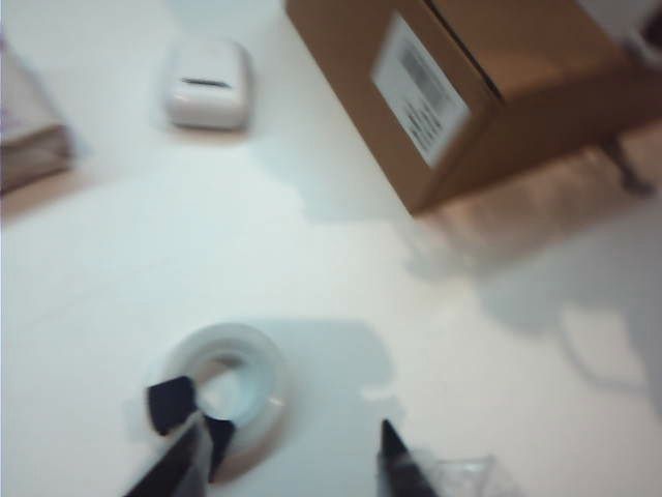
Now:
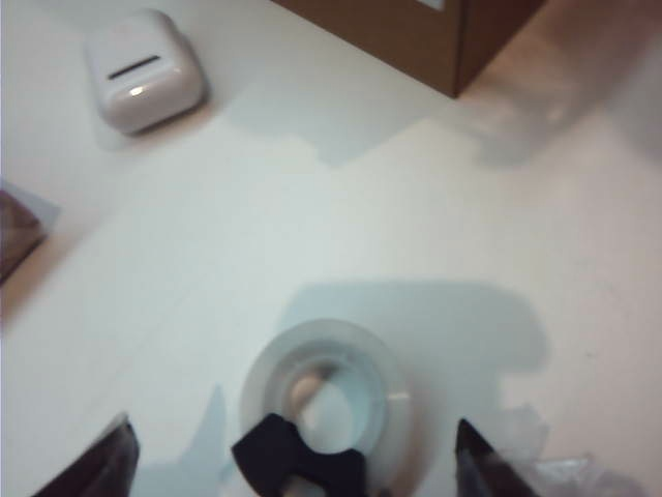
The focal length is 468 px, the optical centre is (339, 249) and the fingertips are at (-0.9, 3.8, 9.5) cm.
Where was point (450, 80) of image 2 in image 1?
[415, 205]
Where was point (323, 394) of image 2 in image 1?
[225, 376]
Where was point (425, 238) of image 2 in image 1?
[347, 300]
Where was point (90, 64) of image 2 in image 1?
[172, 62]
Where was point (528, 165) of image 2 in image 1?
[433, 284]
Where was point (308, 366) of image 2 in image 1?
[224, 354]
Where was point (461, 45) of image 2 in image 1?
[432, 190]
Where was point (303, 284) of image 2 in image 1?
[247, 298]
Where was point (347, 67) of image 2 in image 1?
[354, 159]
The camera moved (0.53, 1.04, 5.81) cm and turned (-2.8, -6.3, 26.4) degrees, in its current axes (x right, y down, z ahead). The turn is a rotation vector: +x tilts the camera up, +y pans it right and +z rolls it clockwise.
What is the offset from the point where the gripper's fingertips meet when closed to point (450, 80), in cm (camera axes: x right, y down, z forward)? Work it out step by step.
Same point in image 1: (415, 205)
Lens distortion: small
With the camera's turn undone = (415, 205) rotated by (2.8, 6.3, -26.4) degrees = (434, 139)
Parallax in y = 139 - 80 = 59 px
Pixels from centre = 139 - 249 = -110 px
Depth = (focal length × move down - pixels from centre × move ahead) / parallax = (468 × 1.04 - (-110) × 5.81) / 59 = (486.72 - (-639.1)) / 59 = 1125.82 / 59 = 19.1 cm
Right of the camera = (x - centre x) × depth / focal length = (450 - 339) × 19.1 / 468 = 4.5 cm
Down from the camera = (y - centre y) × depth / focal length = (80 - 249) × 19.1 / 468 = -6.9 cm
Offset = (right, down, depth) - fingertips = (4.5, -6.9, 19.1) - (-0.9, 3.8, 9.5) = (5.4, -10.7, 9.6) cm
If I closed now, would that point be between the fingertips? no
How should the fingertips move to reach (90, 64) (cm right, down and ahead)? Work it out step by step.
Same point in image 1: (172, 62)
Lens distortion: small
With the camera's turn undone = (172, 62) rotated by (2.8, 6.3, -26.4) degrees = (156, 125)
Parallax in x = 156 - 90 = 66 px
Pixels from centre = 156 - 339 = -183 px
Depth = (focal length × move right - pixels from centre × move ahead) / parallax = (468 × 0.53 - (-183) × 5.81) / 66 = (248.04 - (-1063.23)) / 66 = 1311.27 / 66 = 19.9 cm
Right of the camera = (x - centre x) × depth / focal length = (90 - 339) × 19.9 / 468 = -10.6 cm
Down from the camera = (y - centre y) × depth / focal length = (64 - 249) × 19.9 / 468 = -7.9 cm
Offset = (right, down, depth) - fingertips = (-10.6, -7.9, 19.9) - (-0.9, 3.8, 9.5) = (-9.7, -11.7, 10.4) cm
If I closed now, would that point be between the fingertips? no
